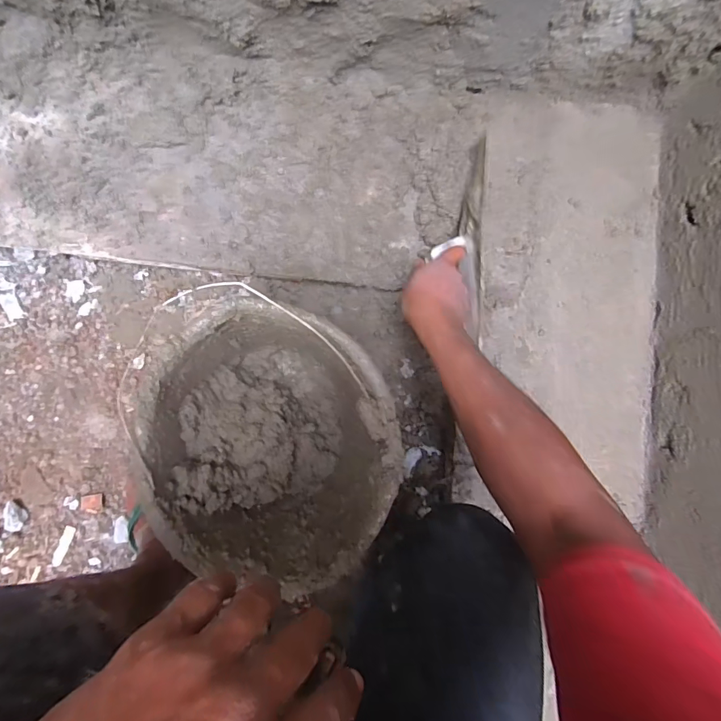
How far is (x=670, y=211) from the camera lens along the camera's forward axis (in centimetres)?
66.7

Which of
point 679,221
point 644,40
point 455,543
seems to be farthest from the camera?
point 679,221

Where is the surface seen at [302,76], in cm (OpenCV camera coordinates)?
(-8.5, -40.9, 57.8)

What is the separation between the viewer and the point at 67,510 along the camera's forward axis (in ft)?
2.04

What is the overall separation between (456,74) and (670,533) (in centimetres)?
71.0

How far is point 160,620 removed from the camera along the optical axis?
0.19m

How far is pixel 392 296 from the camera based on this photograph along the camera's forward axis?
659 mm

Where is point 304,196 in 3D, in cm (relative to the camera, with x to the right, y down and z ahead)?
(-8.5, -24.3, 60.8)

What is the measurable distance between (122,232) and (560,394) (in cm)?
68.7

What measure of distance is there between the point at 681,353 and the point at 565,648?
0.51 m

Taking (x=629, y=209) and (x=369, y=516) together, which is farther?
(x=629, y=209)

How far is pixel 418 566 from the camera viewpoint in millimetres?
458

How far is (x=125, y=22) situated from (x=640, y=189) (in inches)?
30.87

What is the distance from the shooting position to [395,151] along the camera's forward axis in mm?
618

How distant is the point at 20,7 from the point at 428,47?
1.769 ft

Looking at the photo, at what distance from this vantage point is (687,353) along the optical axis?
643 millimetres

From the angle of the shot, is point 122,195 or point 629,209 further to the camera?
point 629,209

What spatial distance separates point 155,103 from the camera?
551mm

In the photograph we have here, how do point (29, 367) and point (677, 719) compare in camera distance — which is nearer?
point (677, 719)

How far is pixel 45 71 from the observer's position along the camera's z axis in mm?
524

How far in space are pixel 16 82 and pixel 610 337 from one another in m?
0.93

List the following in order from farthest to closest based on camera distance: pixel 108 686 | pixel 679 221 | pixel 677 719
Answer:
pixel 679 221
pixel 677 719
pixel 108 686

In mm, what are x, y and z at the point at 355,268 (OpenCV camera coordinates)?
(-12, -138, 624)
